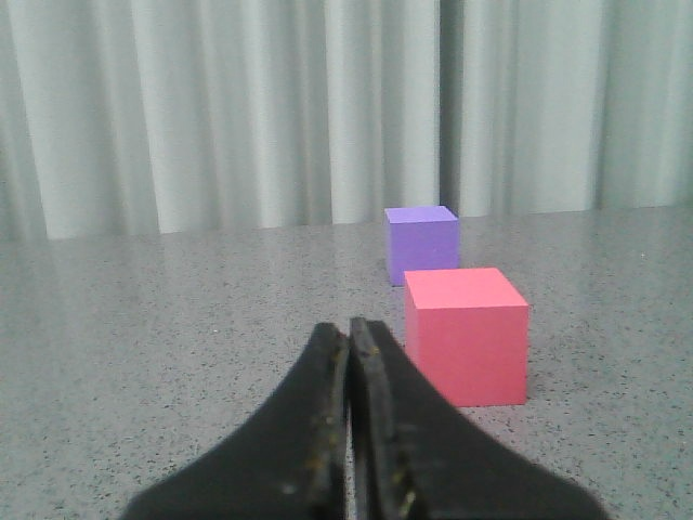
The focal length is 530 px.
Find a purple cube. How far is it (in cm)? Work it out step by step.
Position in the image: (422, 233)
Edge pixels: (386, 247), (458, 243)
Span in pixels = √((458 - 386)² + (247 - 243)²) = 72 px
True span ≈ 6.4 cm
Distance from the camera = focal length · true span / span in pixels = 530 · 6.4 / 72 = 47.1 cm
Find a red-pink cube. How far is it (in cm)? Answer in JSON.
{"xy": [468, 316], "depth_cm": 28.6}
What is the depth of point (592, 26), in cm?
67.0
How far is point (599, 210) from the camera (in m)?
0.730
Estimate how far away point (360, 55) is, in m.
0.680
